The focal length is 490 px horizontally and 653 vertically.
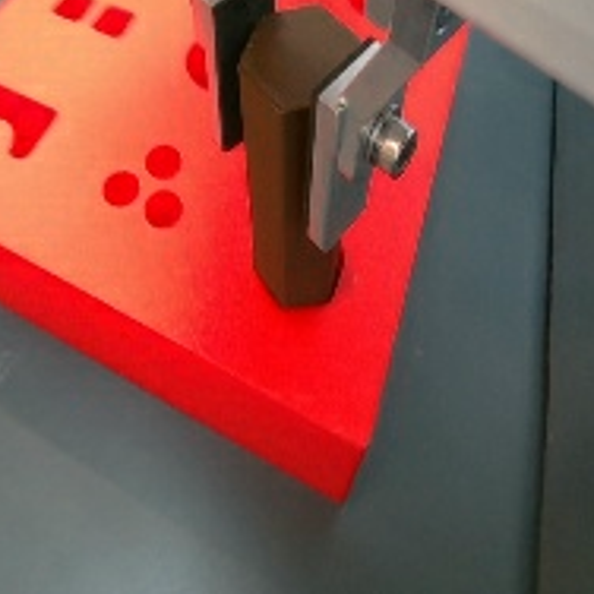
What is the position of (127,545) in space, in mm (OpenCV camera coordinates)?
(-64, 71, 186)

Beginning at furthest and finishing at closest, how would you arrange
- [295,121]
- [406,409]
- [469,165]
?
[469,165], [406,409], [295,121]

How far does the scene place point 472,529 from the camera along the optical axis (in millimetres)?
200

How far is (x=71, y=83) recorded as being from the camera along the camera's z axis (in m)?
0.22

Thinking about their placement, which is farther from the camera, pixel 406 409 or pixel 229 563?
pixel 406 409

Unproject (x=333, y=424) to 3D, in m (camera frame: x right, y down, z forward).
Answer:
(0.011, 0.031, 0.162)

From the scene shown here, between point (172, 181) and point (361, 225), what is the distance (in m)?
0.08

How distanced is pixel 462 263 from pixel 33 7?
0.24 meters

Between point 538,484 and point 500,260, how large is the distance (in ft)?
0.28

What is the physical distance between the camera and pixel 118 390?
0.691 feet

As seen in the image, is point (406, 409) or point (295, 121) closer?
point (295, 121)

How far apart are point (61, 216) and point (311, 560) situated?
138 mm

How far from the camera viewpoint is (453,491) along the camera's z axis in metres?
0.21

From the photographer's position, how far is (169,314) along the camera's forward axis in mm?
171

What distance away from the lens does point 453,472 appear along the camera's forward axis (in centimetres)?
20.9

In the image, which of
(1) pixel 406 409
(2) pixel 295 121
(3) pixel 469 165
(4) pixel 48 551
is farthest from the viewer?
(3) pixel 469 165

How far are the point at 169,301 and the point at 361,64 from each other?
9.5 cm

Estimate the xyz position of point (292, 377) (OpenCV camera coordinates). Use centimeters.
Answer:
(-0.2, 2.0, 16.6)

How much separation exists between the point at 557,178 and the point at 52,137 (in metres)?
0.26

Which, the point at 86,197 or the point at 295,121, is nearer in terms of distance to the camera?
the point at 295,121

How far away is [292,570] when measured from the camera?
18.8 cm

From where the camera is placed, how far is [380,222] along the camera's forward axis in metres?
0.20

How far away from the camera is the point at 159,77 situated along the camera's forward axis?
0.22m
